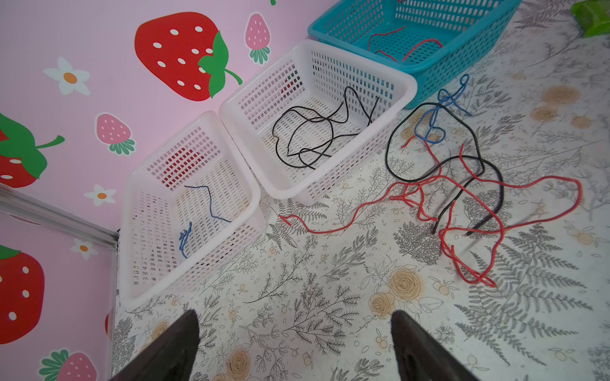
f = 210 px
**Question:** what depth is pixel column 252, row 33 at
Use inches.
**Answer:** 19.5 inches

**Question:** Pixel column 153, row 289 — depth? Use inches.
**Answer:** 12.3 inches

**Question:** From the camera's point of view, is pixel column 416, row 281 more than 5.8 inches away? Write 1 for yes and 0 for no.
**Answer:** 1

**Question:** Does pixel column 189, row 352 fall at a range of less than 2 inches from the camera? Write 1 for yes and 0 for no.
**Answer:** 0

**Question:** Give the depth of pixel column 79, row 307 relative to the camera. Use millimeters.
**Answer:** 494 millimeters

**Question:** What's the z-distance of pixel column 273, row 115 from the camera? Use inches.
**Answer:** 20.9 inches

